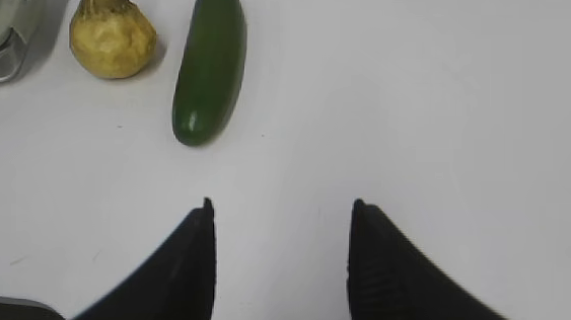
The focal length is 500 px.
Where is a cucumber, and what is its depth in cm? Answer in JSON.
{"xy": [210, 59], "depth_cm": 39.7}
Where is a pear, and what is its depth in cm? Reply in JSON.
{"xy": [110, 24], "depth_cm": 39.1}
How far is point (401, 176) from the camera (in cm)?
39.2
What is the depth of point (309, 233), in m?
0.363
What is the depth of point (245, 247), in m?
0.355
